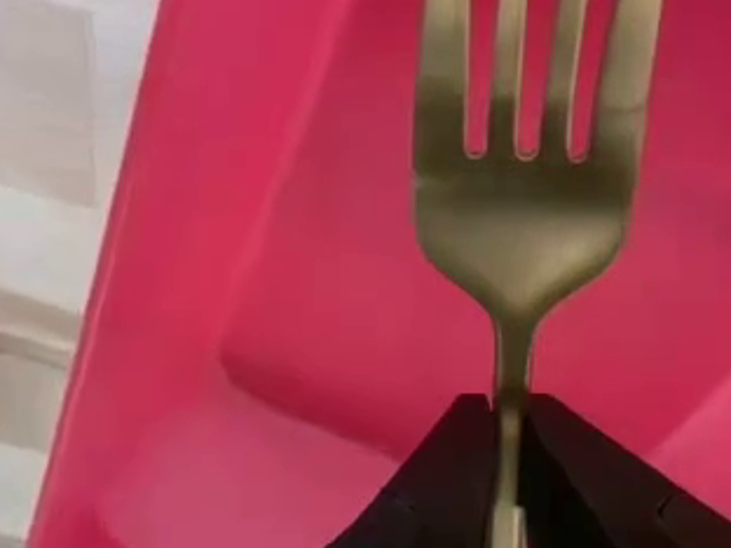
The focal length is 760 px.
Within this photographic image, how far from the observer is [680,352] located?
164mm

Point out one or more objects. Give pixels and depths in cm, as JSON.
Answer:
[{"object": "gold fork", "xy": [523, 221], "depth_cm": 9.5}]

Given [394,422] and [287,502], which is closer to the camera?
[394,422]

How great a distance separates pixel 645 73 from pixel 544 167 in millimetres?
16

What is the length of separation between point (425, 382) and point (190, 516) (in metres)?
0.093

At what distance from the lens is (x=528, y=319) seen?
3.88 inches

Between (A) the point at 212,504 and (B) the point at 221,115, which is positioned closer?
(B) the point at 221,115

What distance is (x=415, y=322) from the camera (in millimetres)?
175

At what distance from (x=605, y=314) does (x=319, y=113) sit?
0.074 m

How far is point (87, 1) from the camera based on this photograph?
0.497 ft

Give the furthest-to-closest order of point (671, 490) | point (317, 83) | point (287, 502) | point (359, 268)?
point (287, 502) > point (359, 268) > point (317, 83) > point (671, 490)

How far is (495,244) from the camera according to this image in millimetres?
96

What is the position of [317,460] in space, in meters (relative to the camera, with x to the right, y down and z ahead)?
(-0.012, 0.051, 0.208)

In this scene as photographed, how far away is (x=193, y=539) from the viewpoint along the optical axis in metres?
0.237

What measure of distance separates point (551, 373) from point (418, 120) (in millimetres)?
99

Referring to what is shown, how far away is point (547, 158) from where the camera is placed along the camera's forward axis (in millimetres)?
93

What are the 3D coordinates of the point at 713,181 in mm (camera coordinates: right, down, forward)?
(68, -18, 141)

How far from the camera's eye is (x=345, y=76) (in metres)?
0.147
